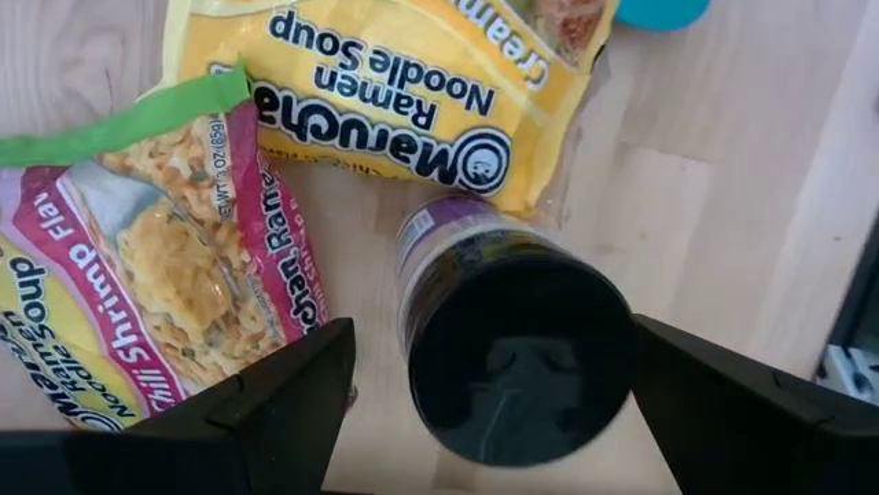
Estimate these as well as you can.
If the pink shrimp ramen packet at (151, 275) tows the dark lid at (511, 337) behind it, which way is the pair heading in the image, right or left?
left
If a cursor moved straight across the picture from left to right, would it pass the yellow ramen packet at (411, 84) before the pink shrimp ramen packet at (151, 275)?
no
